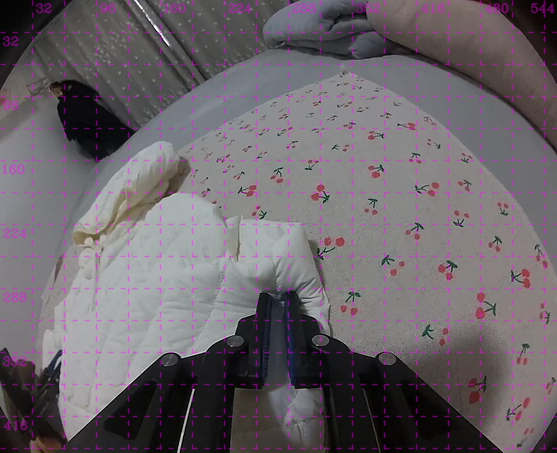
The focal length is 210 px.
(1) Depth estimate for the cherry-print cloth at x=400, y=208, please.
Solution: 119 millimetres
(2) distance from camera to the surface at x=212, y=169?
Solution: 234 millimetres
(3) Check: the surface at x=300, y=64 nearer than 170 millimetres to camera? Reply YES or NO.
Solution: NO
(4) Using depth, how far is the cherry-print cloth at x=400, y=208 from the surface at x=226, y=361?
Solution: 126 millimetres
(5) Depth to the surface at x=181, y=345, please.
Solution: 111 millimetres
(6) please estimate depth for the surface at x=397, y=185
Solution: 128 millimetres
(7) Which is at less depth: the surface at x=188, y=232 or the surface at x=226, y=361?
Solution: the surface at x=226, y=361
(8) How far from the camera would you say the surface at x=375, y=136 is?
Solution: 159 millimetres
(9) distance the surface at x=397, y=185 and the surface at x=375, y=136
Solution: 64 millimetres
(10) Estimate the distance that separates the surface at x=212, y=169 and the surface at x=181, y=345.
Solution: 196 millimetres
